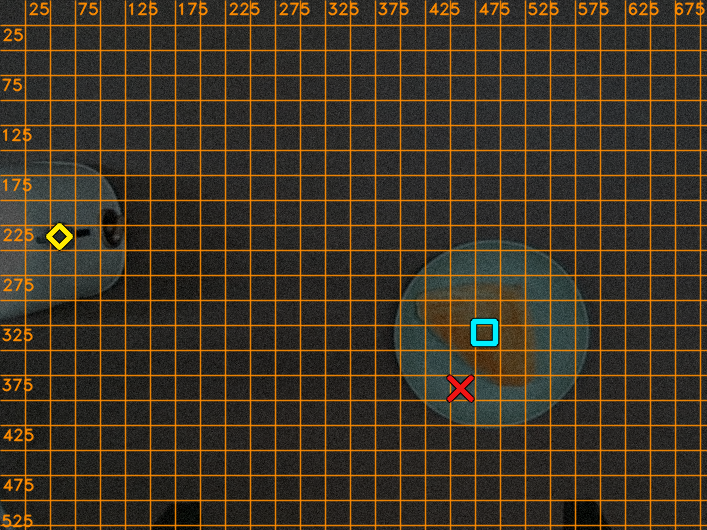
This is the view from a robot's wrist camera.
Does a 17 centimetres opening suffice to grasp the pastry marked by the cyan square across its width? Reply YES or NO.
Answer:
YES
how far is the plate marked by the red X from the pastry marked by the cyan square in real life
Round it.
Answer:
8 centimetres
